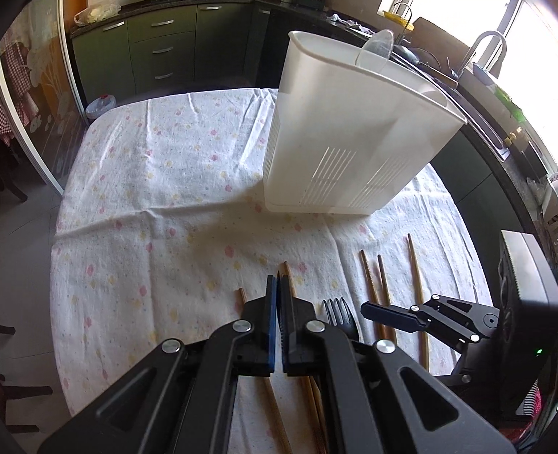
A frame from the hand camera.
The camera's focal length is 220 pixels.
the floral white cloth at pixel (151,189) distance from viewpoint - 206 mm
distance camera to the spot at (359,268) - 213 mm
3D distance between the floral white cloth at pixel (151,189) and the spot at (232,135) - 123 mm
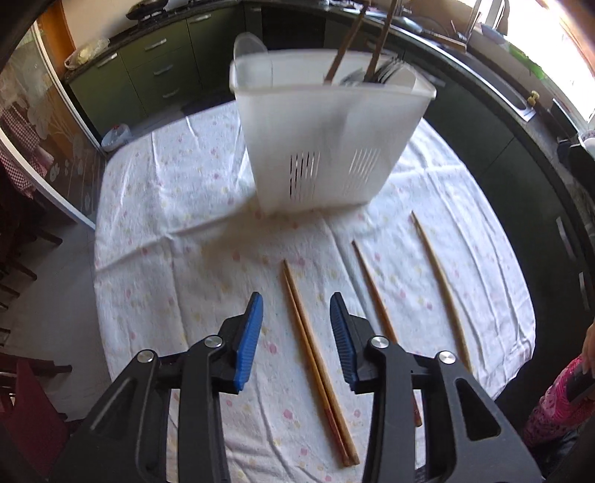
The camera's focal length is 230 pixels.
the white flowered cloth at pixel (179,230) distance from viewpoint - 241 mm
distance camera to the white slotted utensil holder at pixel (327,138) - 150 mm
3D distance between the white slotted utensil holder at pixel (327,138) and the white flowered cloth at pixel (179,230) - 192 mm
